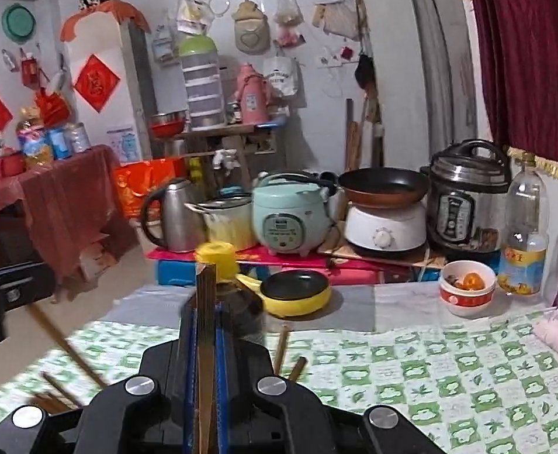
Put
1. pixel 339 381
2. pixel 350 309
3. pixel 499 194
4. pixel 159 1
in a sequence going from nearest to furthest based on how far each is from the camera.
pixel 339 381
pixel 350 309
pixel 499 194
pixel 159 1

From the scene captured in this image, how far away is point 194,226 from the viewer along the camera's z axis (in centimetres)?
109.8

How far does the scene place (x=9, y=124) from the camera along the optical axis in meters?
2.12

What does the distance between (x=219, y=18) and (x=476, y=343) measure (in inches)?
96.87

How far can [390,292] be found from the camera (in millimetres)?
758

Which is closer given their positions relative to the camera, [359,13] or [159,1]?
[359,13]

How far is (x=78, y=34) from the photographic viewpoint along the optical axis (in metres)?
2.05

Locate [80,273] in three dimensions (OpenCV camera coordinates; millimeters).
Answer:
(-1195, 290, 1937)

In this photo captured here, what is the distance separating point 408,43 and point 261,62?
3.240 ft

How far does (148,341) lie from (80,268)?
5.122ft

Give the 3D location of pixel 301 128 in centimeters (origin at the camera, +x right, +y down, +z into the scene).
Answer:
(16.7, -67.4, 242.6)

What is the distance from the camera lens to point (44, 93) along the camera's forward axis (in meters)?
2.38

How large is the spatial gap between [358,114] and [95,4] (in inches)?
79.36

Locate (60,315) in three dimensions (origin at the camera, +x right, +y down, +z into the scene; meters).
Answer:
(-1.132, 0.477, 1.603)

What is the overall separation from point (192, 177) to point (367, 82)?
1.30 m

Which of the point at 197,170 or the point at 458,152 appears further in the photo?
the point at 197,170

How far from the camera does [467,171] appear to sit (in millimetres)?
828

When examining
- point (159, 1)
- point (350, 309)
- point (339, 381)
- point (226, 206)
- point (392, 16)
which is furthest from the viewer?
point (159, 1)

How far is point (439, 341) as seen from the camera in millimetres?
546

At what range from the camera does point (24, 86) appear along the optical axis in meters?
2.24

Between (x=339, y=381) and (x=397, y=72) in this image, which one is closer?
(x=339, y=381)

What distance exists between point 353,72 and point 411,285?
184.0 cm

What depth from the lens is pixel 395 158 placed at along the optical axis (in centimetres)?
220.5
